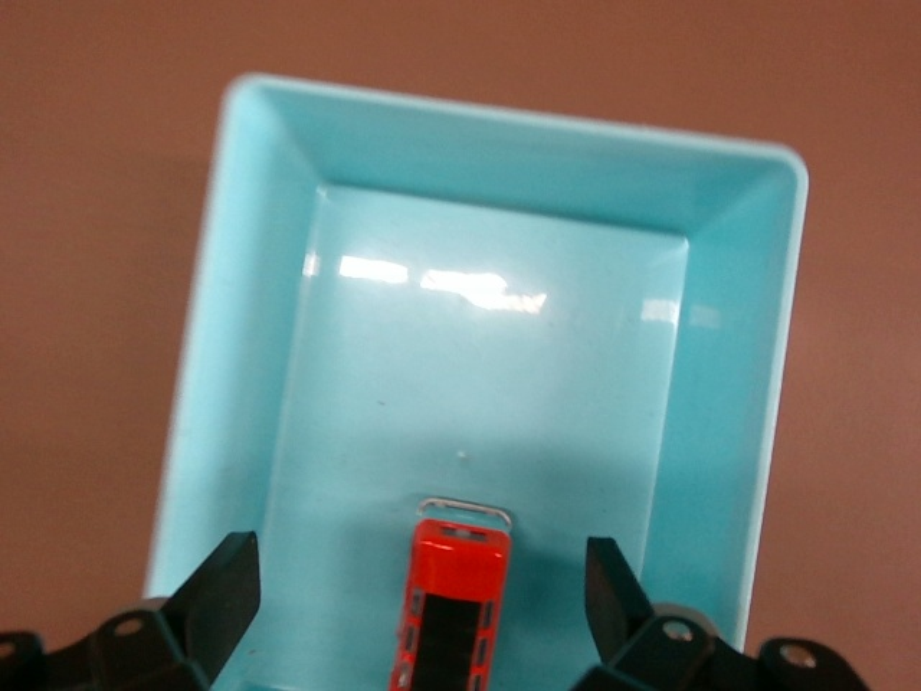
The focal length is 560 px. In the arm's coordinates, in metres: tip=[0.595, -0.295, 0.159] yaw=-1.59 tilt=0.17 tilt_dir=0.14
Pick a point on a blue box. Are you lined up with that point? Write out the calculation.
Blue box: at (523, 313)
Where the gripper would land: (450, 466)
Offset right in the picture: about 0.042 m
Offset up in the picture: about 0.087 m
Picture right, in the arm's axes = (cos(yaw), sin(yaw)) = (cos(-1.59), sin(-1.59)) = (-0.019, -1.000)
Picture up, in the arm's axes = (-sin(yaw), cos(yaw)) = (1.000, -0.019)
Move = offset right * picture right + offset up * picture up = 0.042 * (-0.019, -1.000) + 0.087 * (1.000, -0.019) = (0.086, -0.044) m
Goal = tip + move = (0.595, -0.295) + (0.086, -0.044) = (0.681, -0.339) m
Distance to move = sqrt(0.086^2 + (-0.044)^2) = 0.097 m
Lined up (within 0.02 m)? 0.097 >= 0.02, so no
